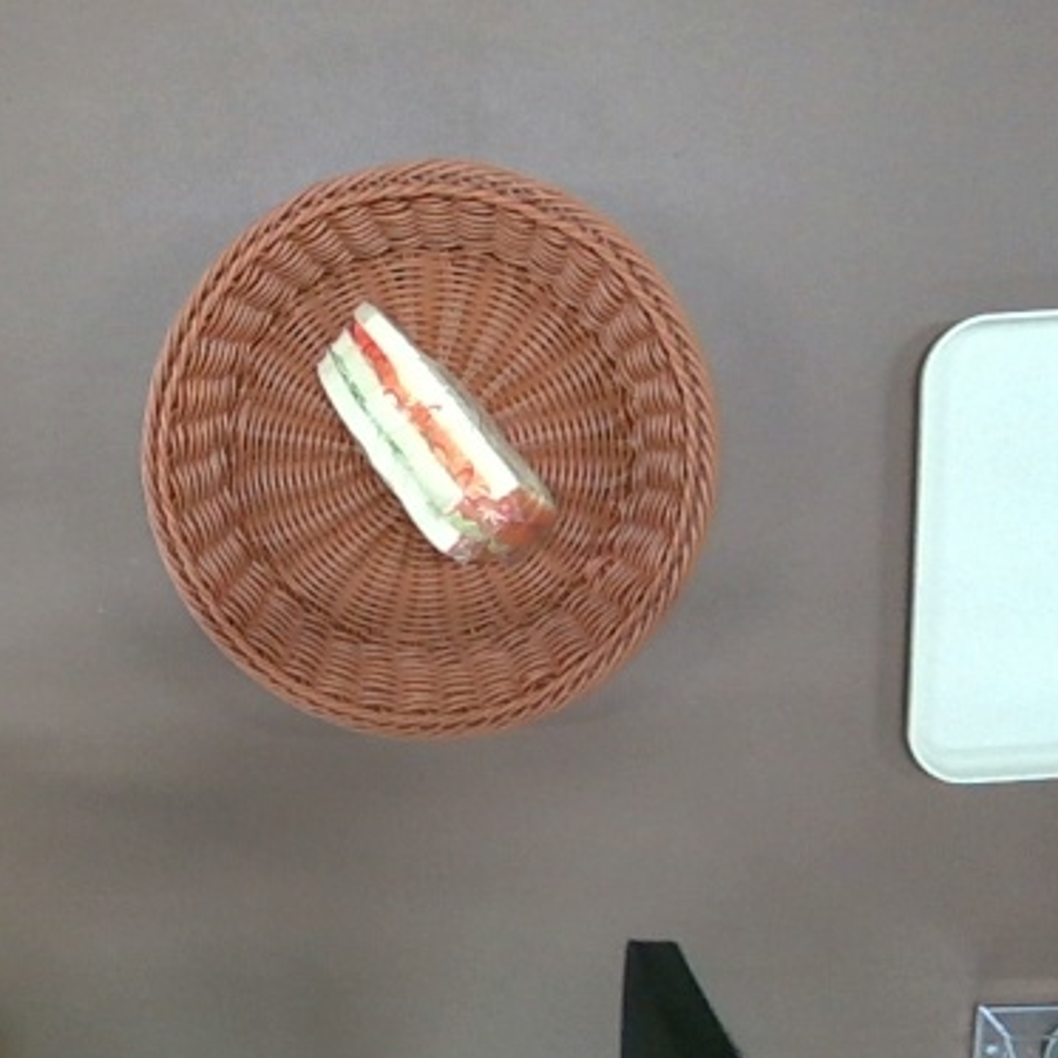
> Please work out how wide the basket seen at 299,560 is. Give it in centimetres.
29.1 cm.
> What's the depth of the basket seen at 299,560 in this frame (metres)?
0.619 m.
